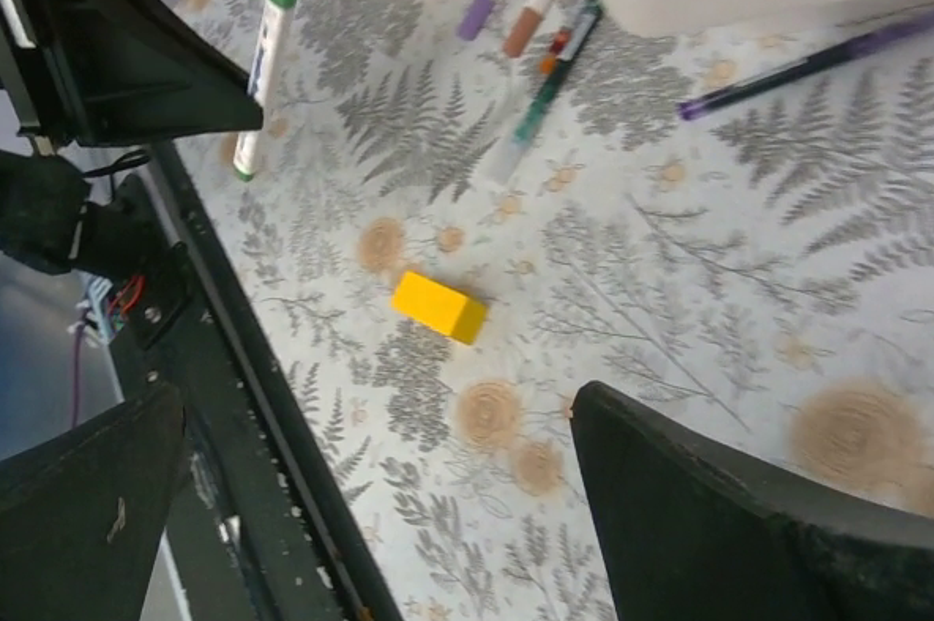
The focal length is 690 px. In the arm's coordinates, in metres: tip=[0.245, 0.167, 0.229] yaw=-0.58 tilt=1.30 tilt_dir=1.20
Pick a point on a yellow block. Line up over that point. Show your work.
Yellow block: at (439, 306)
Going straight down, the gripper lands at: (675, 485)
Offset right in the image ~ -0.109 m
Offset up in the image ~ 0.106 m
Image right, in the arm's axes = (cos(yaw), sin(yaw)) = (cos(-0.58), sin(-0.58)) = (0.836, -0.548)
Image up, in the arm's axes = (-sin(yaw), cos(yaw)) = (0.548, 0.836)
Move = offset right * image right + offset up * image up = -0.109 * (0.836, -0.548) + 0.106 * (0.548, 0.836) = (-0.033, 0.148) m
New position = tip + move = (0.245, 0.167) + (-0.033, 0.148) = (0.212, 0.315) m
Distance to move = sqrt((-0.033)**2 + 0.148**2) = 0.152 m
Lined up to begin with (within 0.02 m)? 0.152 >= 0.02, so no
